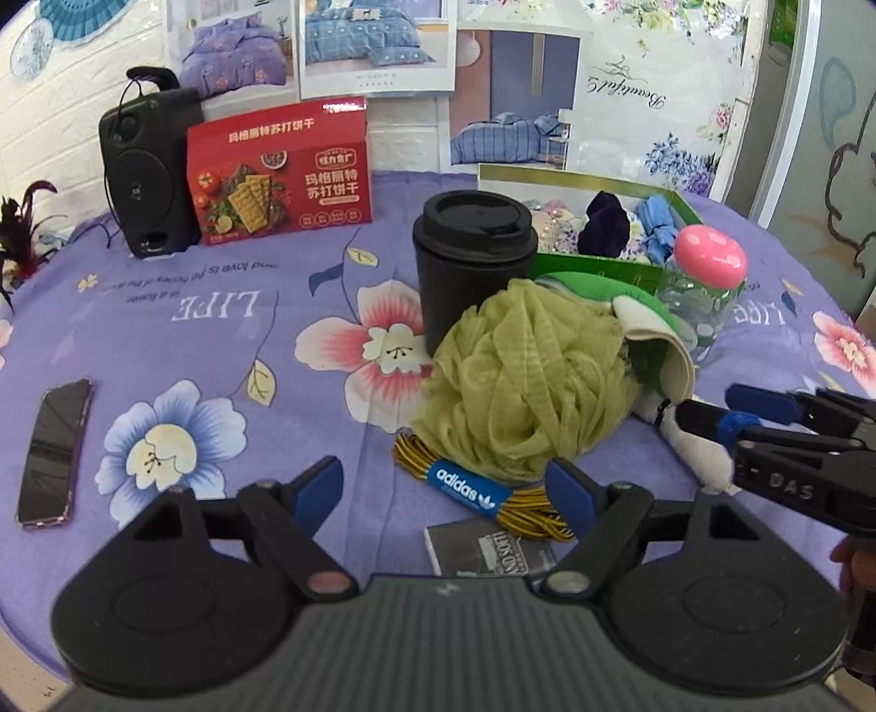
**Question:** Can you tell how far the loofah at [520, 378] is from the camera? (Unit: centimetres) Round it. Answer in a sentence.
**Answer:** From the viewpoint of this photo, the loofah at [520, 378] is 18 centimetres away.

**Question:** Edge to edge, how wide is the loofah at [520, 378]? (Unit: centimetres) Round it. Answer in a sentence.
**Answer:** A gripper closing on the loofah at [520, 378] needs an opening of about 11 centimetres.

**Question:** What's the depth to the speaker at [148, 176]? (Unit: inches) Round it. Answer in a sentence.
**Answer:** The distance from the camera to the speaker at [148, 176] is 14 inches.

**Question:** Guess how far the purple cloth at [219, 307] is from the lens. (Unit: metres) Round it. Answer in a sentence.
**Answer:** From the lens, the purple cloth at [219, 307] is about 0.36 metres away.

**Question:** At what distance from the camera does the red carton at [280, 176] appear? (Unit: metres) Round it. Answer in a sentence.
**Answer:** Seen from the camera, the red carton at [280, 176] lies at a depth of 0.41 metres.

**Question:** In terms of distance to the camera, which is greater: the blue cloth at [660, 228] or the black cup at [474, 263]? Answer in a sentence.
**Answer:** Looking at the blue cloth at [660, 228] and the black cup at [474, 263], the one further back is the blue cloth.

